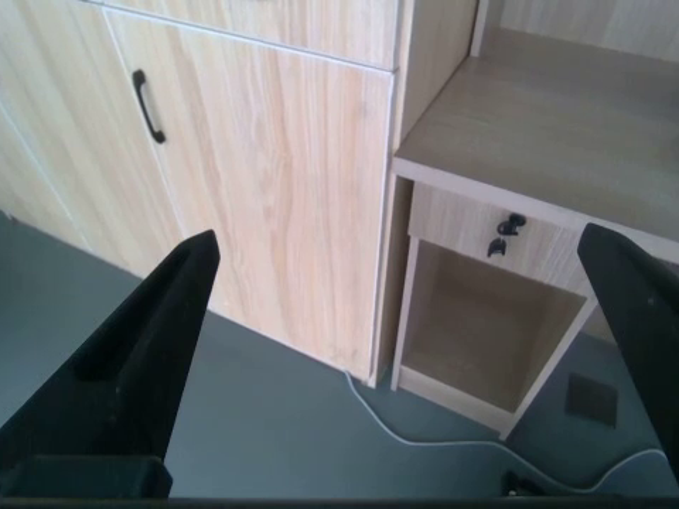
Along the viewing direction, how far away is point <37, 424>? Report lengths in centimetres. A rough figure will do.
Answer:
Around 7 centimetres
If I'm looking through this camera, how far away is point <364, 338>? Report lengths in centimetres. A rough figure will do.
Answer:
Around 96 centimetres
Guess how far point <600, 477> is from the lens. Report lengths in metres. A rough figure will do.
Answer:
Around 0.99 metres
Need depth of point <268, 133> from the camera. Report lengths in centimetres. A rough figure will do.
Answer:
Around 69 centimetres
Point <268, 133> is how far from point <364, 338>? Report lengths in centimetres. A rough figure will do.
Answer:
Around 47 centimetres
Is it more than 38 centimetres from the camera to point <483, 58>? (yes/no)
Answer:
Yes
